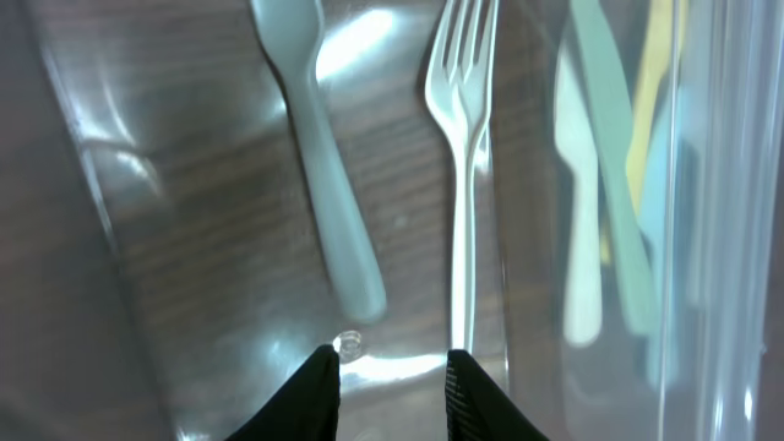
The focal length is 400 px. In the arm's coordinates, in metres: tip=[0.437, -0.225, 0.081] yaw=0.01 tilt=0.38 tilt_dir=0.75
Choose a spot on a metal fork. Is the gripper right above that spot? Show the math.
Metal fork: pixel (458, 83)
Going straight down, the gripper lands at: (335, 259)
Error right in the picture ≈ 0.055 m
Error up in the picture ≈ 0.076 m
Picture right, in the arm's axes = (cos(yaw), sin(yaw)) = (cos(0.01), sin(0.01)) = (1.000, 0.010)
Picture up, in the arm's axes = (-sin(yaw), cos(yaw)) = (-0.010, 1.000)
Move = error right × picture right + error up × picture up = 0.055 × (1.000, 0.010) + 0.076 × (-0.010, 1.000) = (0.054, 0.077) m
New position = tip + move = (0.437, -0.225) + (0.054, 0.077) = (0.491, -0.148) m
Distance to move = √(0.054² + 0.077²) = 0.094 m
Lined up (within 0.02 m)? 0.094 ≥ 0.02, so no
